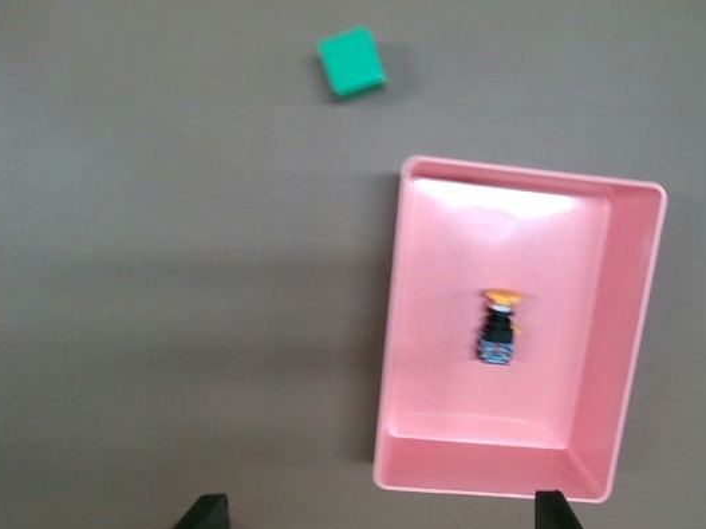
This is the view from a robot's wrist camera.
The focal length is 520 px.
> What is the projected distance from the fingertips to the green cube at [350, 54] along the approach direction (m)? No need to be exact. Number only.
0.35
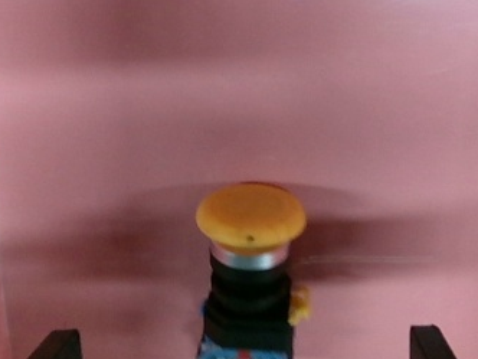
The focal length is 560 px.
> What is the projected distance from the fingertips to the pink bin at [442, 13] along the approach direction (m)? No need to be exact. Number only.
0.05
